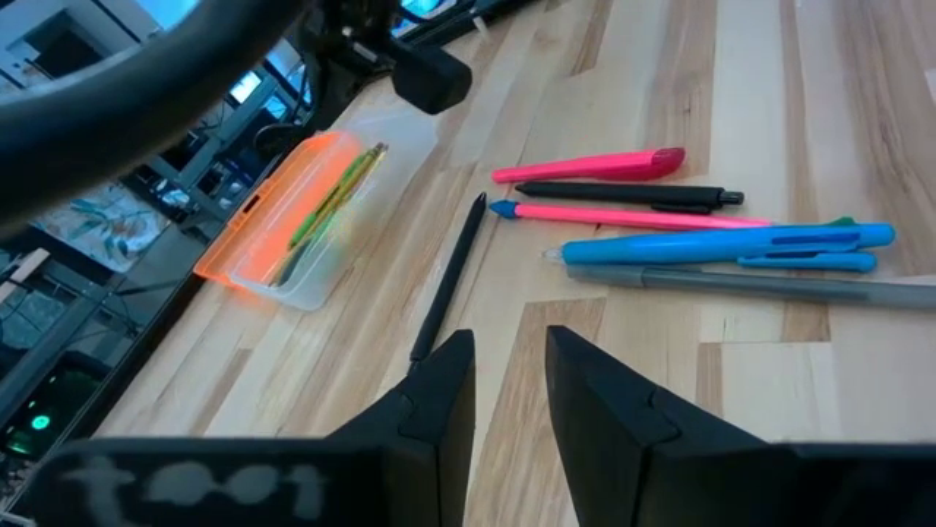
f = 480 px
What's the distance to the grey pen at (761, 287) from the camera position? Somewhere near 18.7 cm.
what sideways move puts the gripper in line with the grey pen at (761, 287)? Roughly 10.5 cm to the right for the grey pen at (761, 287).
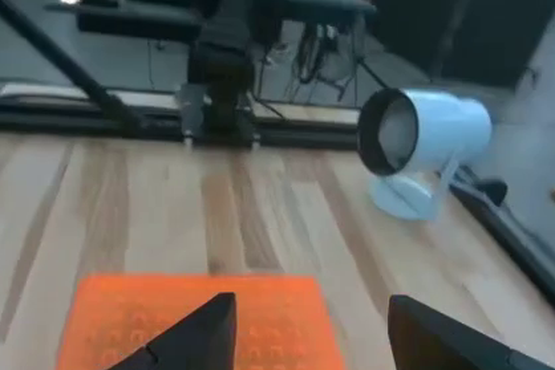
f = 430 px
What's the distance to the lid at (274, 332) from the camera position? Somewhere near 33.6 cm.
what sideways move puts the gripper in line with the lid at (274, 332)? Roughly 0.9 cm to the left for the lid at (274, 332).
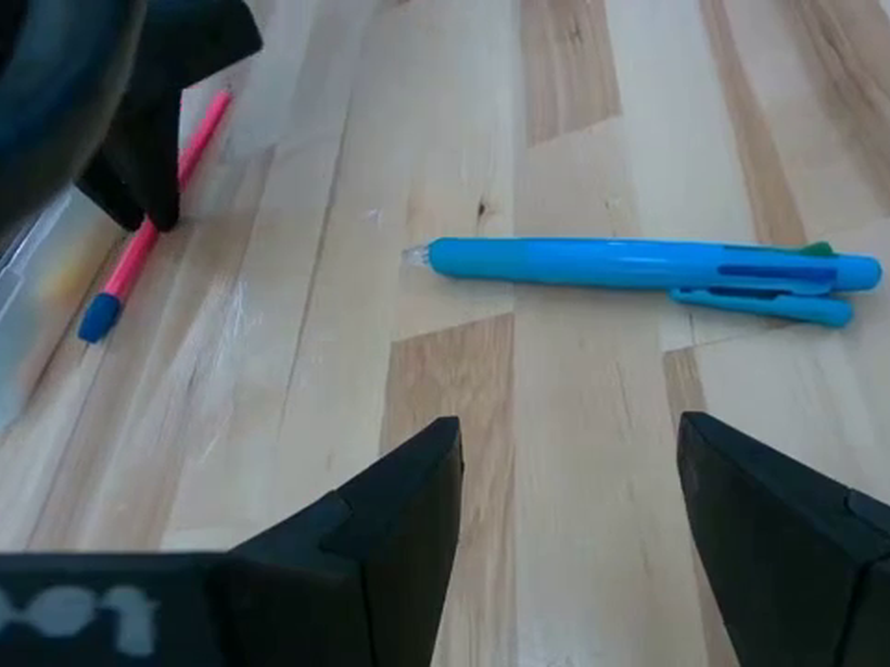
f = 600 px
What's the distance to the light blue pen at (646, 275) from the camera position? Somewhere near 16.7 cm.
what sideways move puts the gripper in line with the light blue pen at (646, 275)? Roughly 2.4 cm to the right for the light blue pen at (646, 275).
